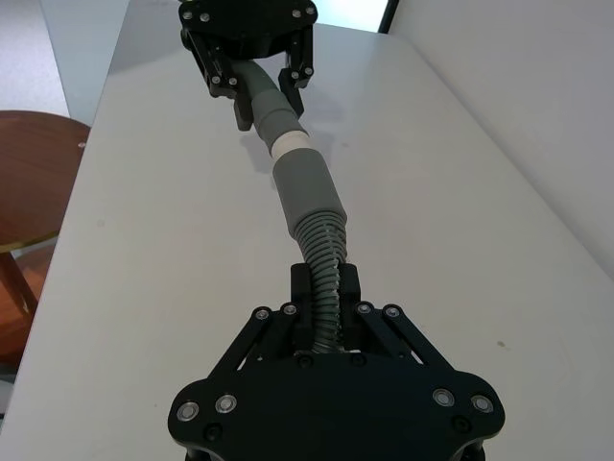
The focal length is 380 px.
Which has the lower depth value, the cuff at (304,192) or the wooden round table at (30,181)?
The cuff
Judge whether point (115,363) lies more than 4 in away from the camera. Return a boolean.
True
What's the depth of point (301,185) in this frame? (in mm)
181 mm
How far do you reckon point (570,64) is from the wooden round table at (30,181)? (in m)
0.75 m
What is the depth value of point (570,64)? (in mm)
418 mm
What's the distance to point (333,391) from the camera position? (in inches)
4 in
